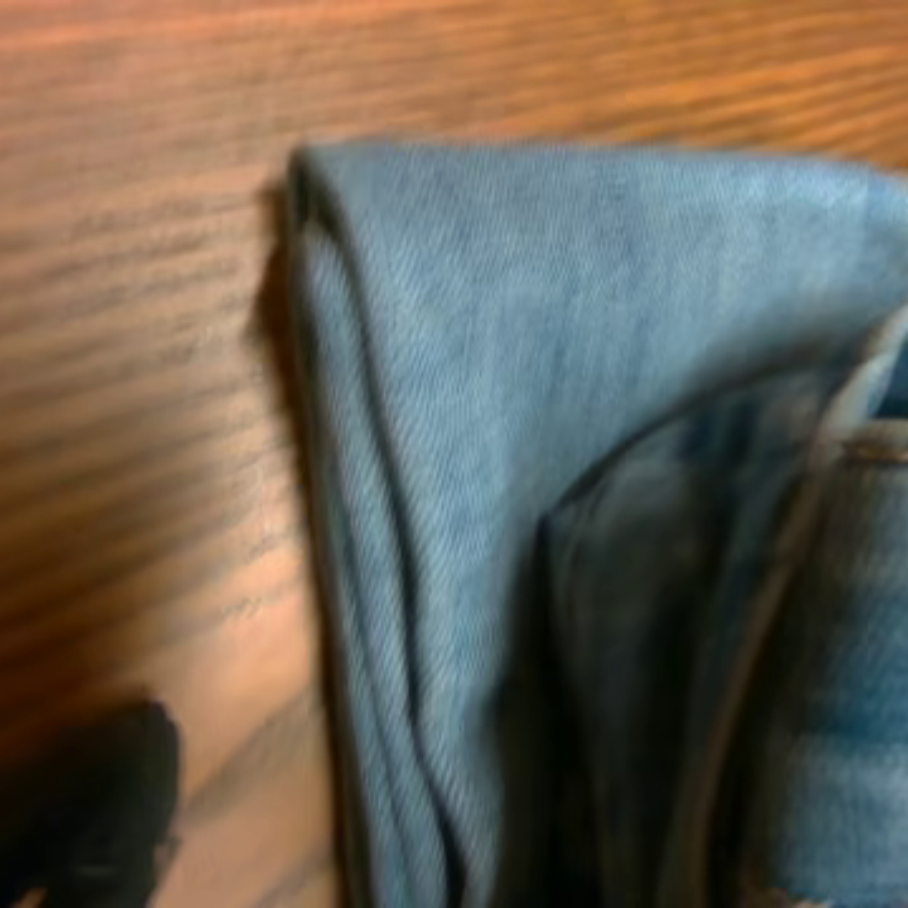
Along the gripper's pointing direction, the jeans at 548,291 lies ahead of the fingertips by 38 millimetres.
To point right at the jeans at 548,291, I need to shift 1 millimetre right and 44 millimetres up.
